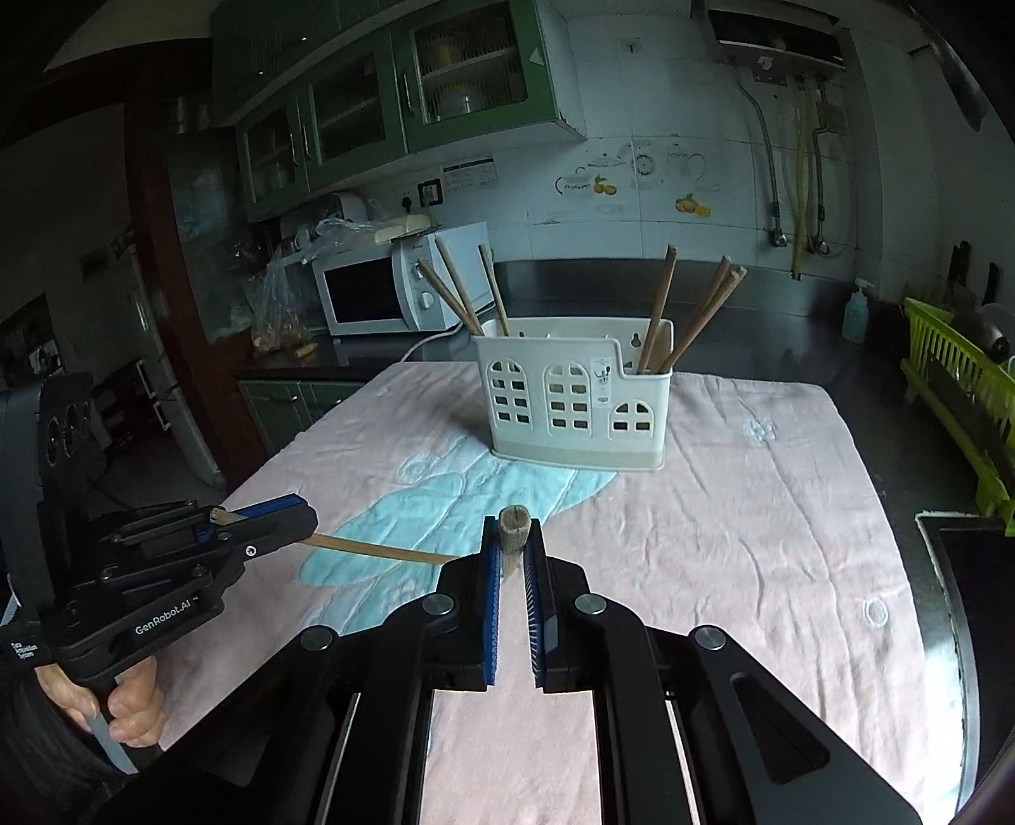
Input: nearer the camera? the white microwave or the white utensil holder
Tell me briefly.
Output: That would be the white utensil holder.
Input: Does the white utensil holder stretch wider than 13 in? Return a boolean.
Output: false
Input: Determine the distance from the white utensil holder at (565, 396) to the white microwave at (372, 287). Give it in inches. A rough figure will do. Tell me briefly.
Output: Estimated: 31 in.
